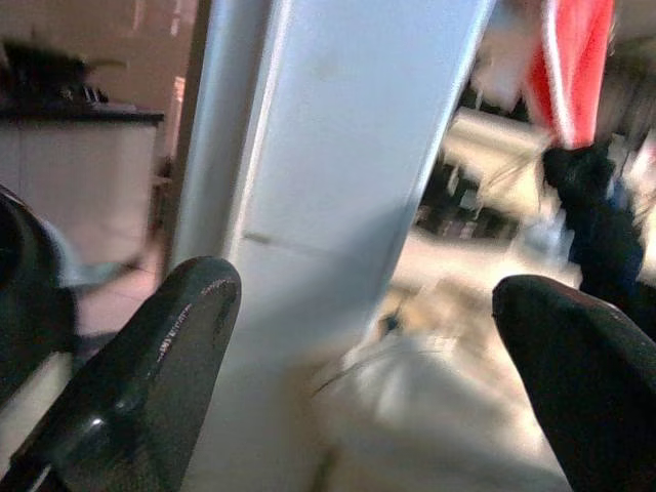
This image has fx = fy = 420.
how far away is pixel <622, 390> from the camera in this shot
A: 6 cm
B: 13 cm
A
What's the z-distance of pixel <309, 16> from the camera?
A: 51 cm
B: 91 cm
C: 28 cm
C
Using depth, how far is pixel <15, 291> from pixel <364, 353>?
A: 50 cm
B: 22 cm
C: 33 cm
B
In this image, is pixel <140, 346> over 3.4 cm away from the camera?
A: Yes
B: No
A
Who's farther from the camera here, pixel <199, 391> or pixel <364, 353>?
A: pixel <199, 391>
B: pixel <364, 353>
B
